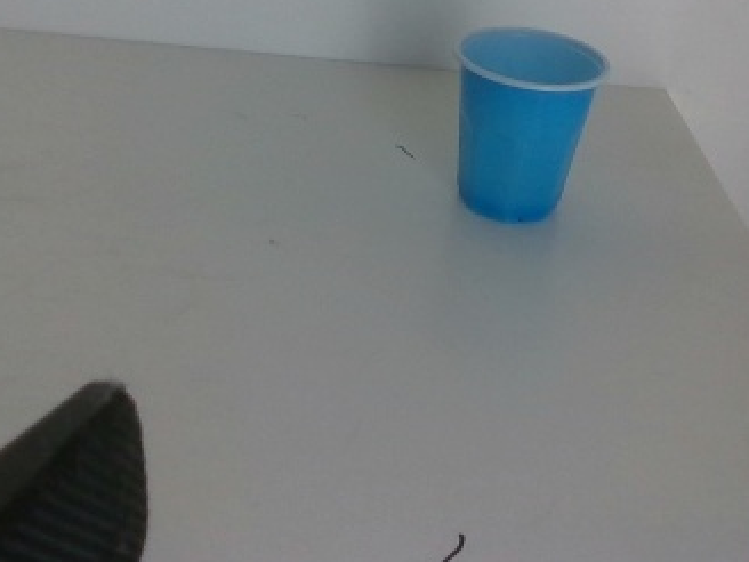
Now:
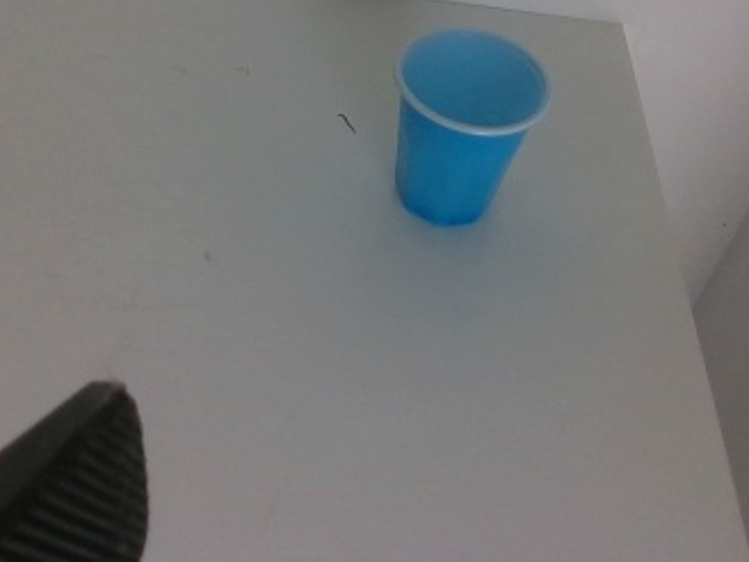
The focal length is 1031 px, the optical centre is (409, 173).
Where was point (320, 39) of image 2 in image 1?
[375, 97]
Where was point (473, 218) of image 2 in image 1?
[542, 213]
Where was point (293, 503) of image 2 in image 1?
[376, 430]
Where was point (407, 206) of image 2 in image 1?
[473, 208]
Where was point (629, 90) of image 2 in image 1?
[683, 134]
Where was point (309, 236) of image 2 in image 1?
[375, 229]
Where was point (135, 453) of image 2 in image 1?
on the gripper
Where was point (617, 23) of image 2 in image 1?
[663, 91]
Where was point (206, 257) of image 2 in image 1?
[272, 242]
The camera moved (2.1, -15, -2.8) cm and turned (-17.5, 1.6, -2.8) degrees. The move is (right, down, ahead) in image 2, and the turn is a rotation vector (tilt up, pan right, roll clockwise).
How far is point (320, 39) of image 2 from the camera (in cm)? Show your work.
In image 1: (375, 97)
Lens distortion: small
Without the rotation = (375, 97) rotated by (17.5, -1.6, 2.8) degrees = (355, -240)
Parallax in y = -240 − 39 = -279 px
Pixels from centre = -240 − 173 = -413 px
Depth = (focal length × move down − pixels from centre × move ahead) ÷ parallax = (1031 × (-15) − (-413) × (-2.8)) ÷ (-279) = (-15465 − 1156.4) ÷ (-279) = -16621.4 ÷ (-279) = 59.6 cm
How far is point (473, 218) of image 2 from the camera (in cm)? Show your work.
In image 1: (542, 213)
Lens distortion: small
Without the rotation = (542, 213) rotated by (17.5, -1.6, 2.8) degrees = (522, -102)
Parallax in y = -102 − 218 = -320 px
Pixels from centre = -102 − 173 = -275 px
Depth = (focal length × move down − pixels from centre × move ahead) ÷ parallax = (1031 × (-15) − (-275) × (-2.8)) ÷ (-320) = (-15465 − 770) ÷ (-320) = -16235 ÷ (-320) = 50.7 cm
